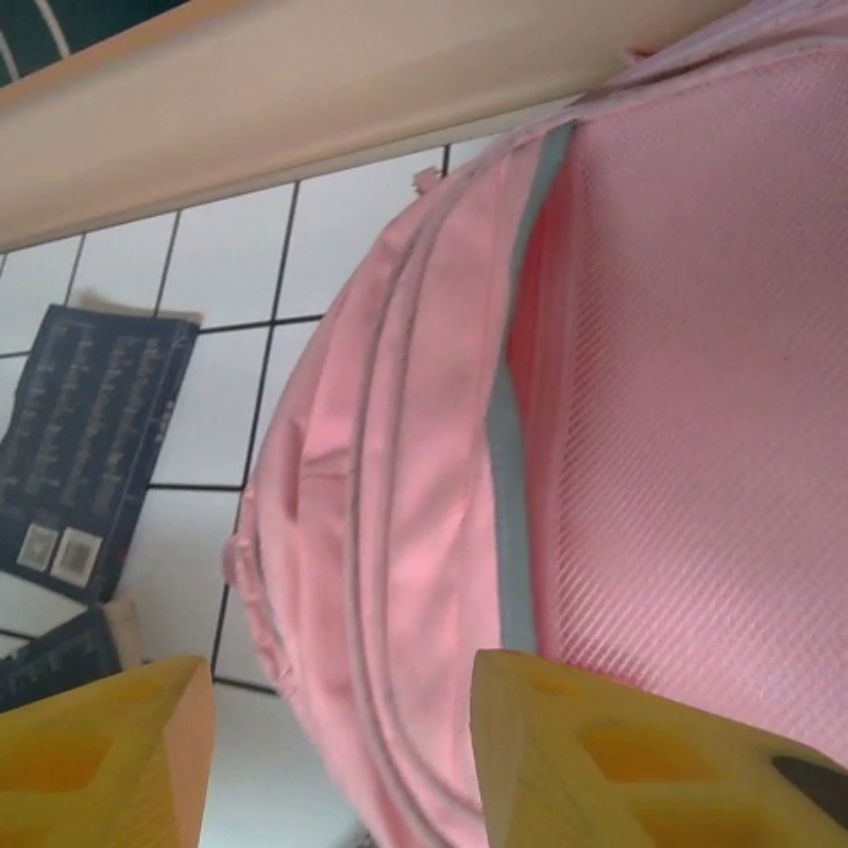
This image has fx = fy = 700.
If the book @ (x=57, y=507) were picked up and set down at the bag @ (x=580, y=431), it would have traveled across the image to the right.
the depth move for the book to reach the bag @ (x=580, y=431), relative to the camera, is closer
